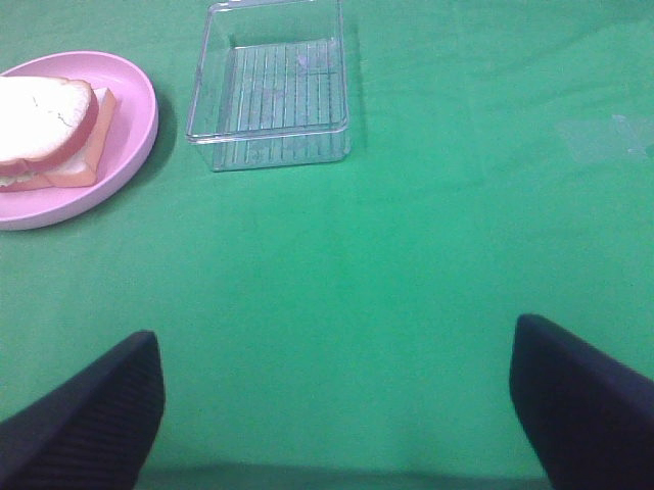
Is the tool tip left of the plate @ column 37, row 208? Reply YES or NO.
NO
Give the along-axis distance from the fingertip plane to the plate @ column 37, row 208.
Still 312 millimetres.
